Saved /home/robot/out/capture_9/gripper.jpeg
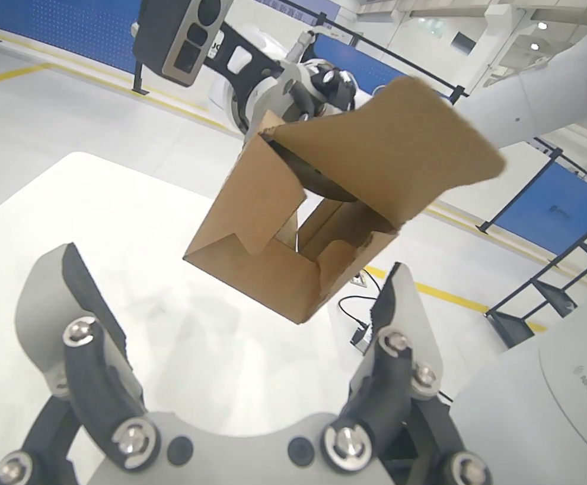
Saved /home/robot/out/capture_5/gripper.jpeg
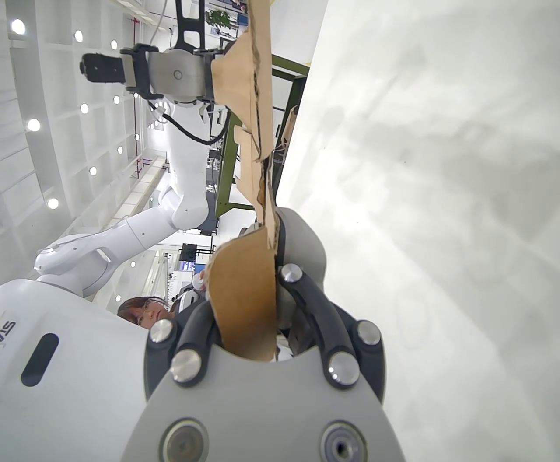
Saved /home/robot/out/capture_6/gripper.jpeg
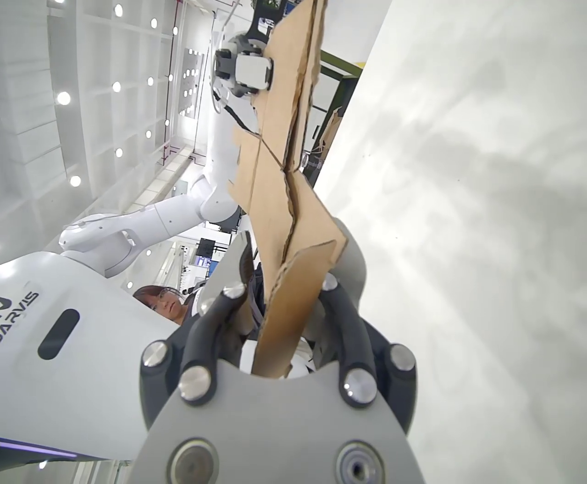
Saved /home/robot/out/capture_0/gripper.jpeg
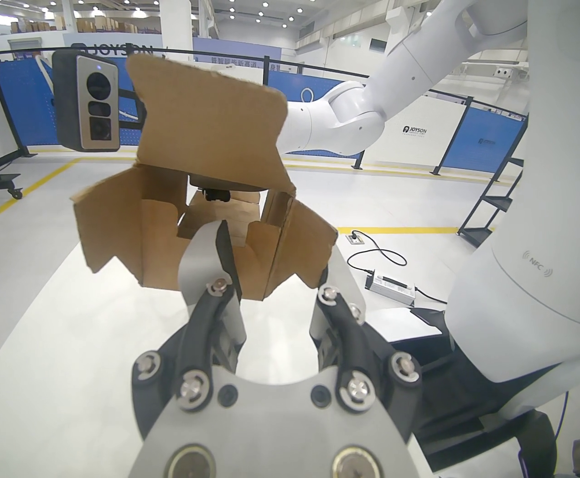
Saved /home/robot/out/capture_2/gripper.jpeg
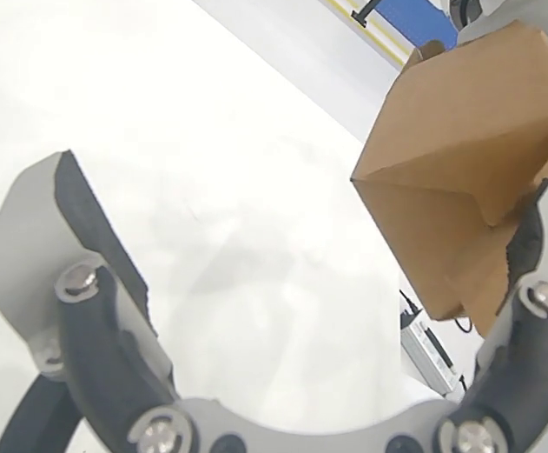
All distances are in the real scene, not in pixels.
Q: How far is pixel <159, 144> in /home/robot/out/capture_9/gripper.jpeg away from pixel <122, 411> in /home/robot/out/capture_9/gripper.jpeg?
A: It comes to 230.3 cm.
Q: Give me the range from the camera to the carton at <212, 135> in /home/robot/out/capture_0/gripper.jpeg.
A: Maybe 6.7 cm.
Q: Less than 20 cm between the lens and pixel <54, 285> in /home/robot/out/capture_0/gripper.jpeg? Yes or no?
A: no
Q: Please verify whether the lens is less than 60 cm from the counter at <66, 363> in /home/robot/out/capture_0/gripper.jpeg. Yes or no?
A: yes
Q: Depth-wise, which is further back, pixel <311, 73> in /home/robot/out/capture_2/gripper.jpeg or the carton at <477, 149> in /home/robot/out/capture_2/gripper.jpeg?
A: Probably pixel <311, 73> in /home/robot/out/capture_2/gripper.jpeg.
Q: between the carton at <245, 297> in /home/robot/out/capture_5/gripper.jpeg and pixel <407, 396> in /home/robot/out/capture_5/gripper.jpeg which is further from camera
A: Pixel <407, 396> in /home/robot/out/capture_5/gripper.jpeg lies farther out.
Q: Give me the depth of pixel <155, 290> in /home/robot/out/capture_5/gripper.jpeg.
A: 526.8 cm from the camera.
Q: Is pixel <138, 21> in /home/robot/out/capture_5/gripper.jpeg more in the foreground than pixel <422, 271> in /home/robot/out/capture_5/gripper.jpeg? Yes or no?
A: no
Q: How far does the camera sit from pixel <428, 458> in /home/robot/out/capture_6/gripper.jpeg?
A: Roughly 21.6 cm.
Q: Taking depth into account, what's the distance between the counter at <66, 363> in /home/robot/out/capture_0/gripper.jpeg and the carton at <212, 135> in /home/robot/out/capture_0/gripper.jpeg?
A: Just about 42.1 cm.
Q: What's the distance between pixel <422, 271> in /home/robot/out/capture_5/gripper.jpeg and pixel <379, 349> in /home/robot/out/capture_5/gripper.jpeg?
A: That's roughly 21.4 cm.
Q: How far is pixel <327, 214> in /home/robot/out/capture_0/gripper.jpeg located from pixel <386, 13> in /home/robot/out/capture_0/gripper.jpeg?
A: Estimated: 508.2 cm.
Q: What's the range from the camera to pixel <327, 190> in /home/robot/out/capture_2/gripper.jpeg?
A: Somewhere near 58.7 cm.
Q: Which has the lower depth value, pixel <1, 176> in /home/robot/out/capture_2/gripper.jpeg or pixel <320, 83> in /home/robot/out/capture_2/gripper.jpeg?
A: Pixel <1, 176> in /home/robot/out/capture_2/gripper.jpeg is closer.
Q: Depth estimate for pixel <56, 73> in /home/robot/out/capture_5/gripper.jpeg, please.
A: It's roughly 352.3 cm from the lens.
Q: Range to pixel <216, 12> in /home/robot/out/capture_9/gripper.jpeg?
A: 16.5 cm or so.
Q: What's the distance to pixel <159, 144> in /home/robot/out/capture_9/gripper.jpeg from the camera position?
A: Maybe 200.3 cm.
